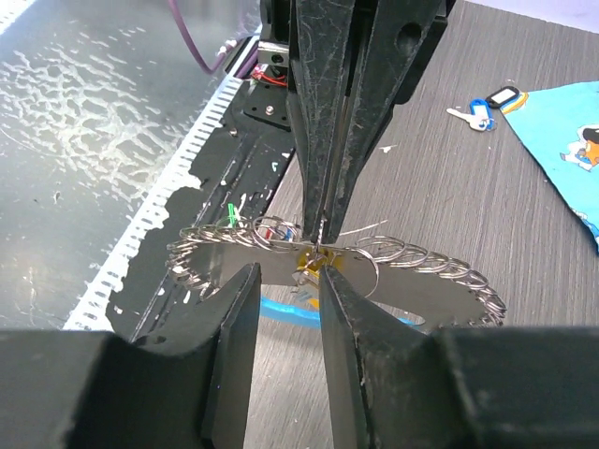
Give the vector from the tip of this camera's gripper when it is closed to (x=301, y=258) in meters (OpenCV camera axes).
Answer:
(0.005, -0.004, 0.015)

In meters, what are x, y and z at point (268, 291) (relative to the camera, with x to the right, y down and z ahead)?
(-0.026, 0.063, 0.368)

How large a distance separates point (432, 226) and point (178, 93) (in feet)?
1.170

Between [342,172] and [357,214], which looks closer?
[342,172]

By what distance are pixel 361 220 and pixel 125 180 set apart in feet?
0.891

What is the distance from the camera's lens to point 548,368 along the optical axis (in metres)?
0.032

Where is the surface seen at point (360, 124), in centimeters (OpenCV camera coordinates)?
(2.4, -3.7, 13.1)

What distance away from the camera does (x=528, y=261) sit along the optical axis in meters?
0.386

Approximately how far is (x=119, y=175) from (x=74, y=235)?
0.082 metres

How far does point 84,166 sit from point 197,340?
43.0cm

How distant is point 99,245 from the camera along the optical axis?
1.266 feet

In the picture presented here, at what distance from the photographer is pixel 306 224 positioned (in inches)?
5.87

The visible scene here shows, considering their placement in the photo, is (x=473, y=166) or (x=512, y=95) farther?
(x=512, y=95)

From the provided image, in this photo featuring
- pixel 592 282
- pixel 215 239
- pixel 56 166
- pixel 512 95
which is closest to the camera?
pixel 215 239

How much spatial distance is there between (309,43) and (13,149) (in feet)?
1.526

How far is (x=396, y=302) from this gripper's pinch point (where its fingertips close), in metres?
0.060

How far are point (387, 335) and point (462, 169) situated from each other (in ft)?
1.343

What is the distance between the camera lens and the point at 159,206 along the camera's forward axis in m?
0.406

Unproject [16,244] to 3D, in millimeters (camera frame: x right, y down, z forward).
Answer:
(-294, 17, 385)

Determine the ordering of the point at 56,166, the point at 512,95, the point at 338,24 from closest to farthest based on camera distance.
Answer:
the point at 338,24
the point at 56,166
the point at 512,95

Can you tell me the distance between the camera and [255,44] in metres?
0.517

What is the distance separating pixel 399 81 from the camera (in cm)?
12.5

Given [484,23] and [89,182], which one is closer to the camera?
[89,182]

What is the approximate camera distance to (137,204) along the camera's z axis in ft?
1.334

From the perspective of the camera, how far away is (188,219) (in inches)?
15.72

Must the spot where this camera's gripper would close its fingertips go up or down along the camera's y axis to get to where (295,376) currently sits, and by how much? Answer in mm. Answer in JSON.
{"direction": "down", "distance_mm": 118}

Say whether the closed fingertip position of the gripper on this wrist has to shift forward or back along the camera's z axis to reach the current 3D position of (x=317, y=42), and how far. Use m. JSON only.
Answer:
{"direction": "back", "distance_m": 0.029}
